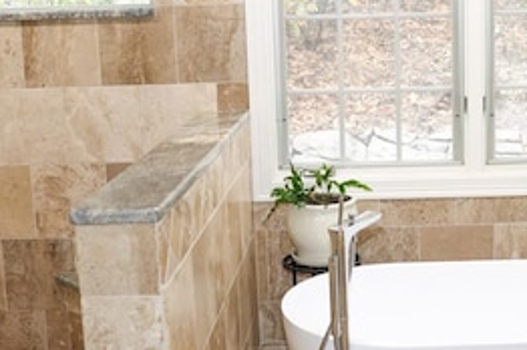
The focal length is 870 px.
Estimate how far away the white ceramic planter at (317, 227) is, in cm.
334.4
